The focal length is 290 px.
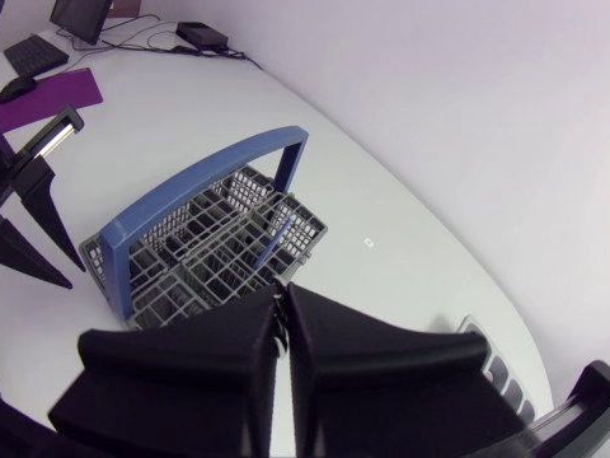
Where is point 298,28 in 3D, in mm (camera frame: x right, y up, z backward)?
(-12, 610, -732)

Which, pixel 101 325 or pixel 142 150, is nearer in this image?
pixel 101 325

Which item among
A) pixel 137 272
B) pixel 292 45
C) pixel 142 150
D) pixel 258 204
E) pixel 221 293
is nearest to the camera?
pixel 137 272

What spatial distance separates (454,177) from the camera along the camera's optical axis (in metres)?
0.622

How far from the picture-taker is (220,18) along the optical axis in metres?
0.925

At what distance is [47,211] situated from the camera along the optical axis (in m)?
0.132

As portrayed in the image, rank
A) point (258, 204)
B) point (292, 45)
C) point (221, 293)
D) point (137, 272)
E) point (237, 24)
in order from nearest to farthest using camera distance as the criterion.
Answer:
1. point (137, 272)
2. point (221, 293)
3. point (258, 204)
4. point (292, 45)
5. point (237, 24)

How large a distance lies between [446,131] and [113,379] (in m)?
0.709

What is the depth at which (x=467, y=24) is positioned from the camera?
1.445 feet

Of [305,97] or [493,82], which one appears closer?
[493,82]

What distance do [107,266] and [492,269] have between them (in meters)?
0.769

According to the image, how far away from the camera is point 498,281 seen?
0.618m

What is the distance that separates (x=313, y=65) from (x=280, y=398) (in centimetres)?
82.5

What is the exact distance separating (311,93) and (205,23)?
71.3 centimetres

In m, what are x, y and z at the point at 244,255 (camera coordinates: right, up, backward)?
(-0.056, -0.025, -0.266)

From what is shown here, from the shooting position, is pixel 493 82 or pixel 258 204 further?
pixel 493 82

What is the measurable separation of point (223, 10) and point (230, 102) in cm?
62.8

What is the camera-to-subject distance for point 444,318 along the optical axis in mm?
470

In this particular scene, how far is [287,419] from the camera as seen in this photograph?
0.281 meters

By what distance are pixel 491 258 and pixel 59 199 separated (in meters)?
0.903

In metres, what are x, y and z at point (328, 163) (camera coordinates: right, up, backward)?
(0.053, 0.146, -0.634)

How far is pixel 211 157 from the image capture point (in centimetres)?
18.2

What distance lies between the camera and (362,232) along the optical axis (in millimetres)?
532
